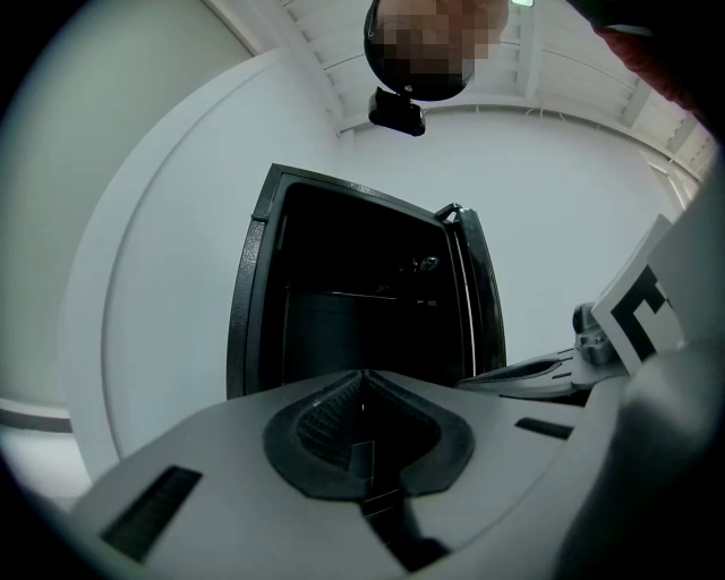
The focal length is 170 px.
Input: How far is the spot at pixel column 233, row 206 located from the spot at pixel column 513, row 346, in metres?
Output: 1.404 m
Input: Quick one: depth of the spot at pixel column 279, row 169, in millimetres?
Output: 231 mm
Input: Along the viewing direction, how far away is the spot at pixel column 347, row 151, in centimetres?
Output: 128.3 cm
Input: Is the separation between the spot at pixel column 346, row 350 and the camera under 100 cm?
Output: yes
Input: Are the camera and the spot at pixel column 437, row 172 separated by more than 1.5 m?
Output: no
